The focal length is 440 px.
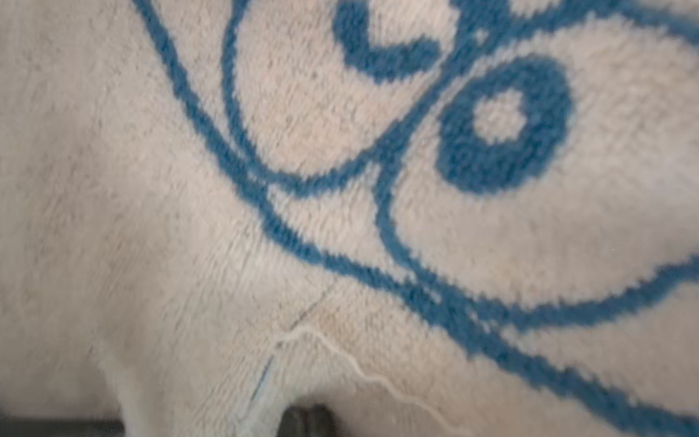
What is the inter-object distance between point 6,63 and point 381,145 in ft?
0.386

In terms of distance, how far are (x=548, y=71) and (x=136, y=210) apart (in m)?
0.098

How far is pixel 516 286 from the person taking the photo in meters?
0.086

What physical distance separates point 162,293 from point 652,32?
0.114 m

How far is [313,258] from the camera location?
0.096 metres

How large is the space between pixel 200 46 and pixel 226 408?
83 mm

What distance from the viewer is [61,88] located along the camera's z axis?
0.112 meters

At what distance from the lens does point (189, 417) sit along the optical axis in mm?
111

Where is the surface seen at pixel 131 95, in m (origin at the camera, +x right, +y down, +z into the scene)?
(-0.057, -0.030, 0.106)

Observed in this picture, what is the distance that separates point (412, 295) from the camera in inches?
3.60

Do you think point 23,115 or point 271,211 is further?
point 23,115

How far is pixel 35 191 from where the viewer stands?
0.390ft

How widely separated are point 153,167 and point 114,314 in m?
0.041

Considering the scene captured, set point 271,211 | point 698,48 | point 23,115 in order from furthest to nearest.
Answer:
point 23,115 → point 271,211 → point 698,48

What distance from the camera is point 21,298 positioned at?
0.125 meters

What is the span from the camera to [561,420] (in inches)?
3.42

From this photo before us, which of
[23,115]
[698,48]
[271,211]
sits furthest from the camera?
[23,115]

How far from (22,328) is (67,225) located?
37mm

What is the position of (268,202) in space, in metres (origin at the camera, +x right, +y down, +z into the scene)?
(-0.019, -0.004, 0.098)

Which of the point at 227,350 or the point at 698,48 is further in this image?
the point at 227,350

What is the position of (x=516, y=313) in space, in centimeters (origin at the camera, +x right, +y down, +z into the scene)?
(3.1, 1.6, 8.6)

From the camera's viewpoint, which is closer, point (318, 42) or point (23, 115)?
point (318, 42)

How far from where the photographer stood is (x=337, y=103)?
0.091 m
